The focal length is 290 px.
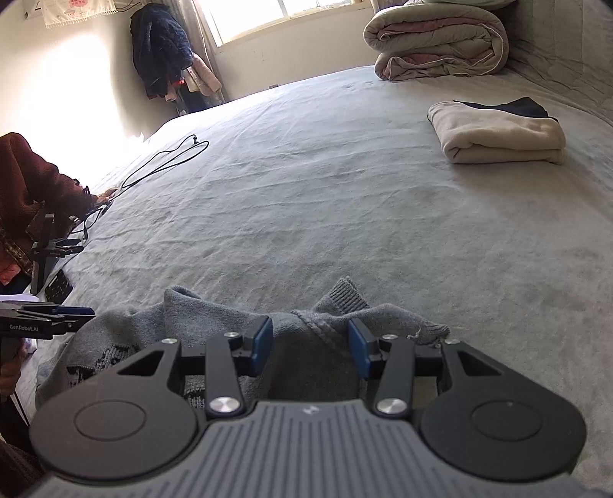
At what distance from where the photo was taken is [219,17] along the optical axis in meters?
1.948

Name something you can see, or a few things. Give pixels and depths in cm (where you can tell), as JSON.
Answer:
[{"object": "sweater", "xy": [307, 364]}, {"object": "folded cream garment", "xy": [498, 134], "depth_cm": 28.3}, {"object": "folded quilt", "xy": [437, 42], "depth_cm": 67.8}, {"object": "black cable", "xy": [165, 165]}]

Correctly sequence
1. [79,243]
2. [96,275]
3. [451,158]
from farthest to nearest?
[79,243] → [96,275] → [451,158]

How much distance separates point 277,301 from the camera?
0.256m

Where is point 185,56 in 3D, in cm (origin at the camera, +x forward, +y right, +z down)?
(185.4, -106.5, -171.3)

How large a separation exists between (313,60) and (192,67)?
111.9 cm

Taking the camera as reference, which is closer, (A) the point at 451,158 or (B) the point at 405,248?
(B) the point at 405,248

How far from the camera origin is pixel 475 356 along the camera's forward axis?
0.234 feet

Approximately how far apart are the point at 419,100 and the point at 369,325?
2.052 ft

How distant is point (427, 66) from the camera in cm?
73.7

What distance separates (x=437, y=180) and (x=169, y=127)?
1.675m

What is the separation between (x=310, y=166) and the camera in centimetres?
45.0

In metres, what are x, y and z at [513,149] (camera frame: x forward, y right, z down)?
(0.288, 0.272, -0.138)

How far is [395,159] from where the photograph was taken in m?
0.388

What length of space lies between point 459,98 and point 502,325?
0.588m

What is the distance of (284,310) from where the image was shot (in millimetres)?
247

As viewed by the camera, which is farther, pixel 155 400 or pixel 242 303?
pixel 242 303

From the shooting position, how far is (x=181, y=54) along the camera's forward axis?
6.002ft
